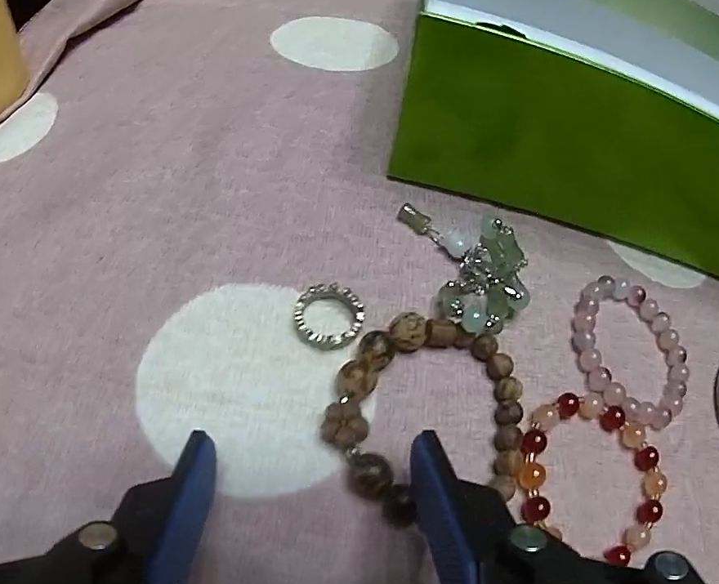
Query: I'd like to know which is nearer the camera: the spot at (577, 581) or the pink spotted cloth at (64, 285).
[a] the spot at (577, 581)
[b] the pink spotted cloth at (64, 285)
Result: a
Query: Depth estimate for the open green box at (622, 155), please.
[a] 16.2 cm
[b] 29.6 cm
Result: a
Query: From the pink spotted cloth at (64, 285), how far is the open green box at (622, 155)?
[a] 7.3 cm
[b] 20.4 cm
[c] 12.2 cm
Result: b
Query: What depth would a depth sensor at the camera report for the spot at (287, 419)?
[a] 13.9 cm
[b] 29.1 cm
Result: a
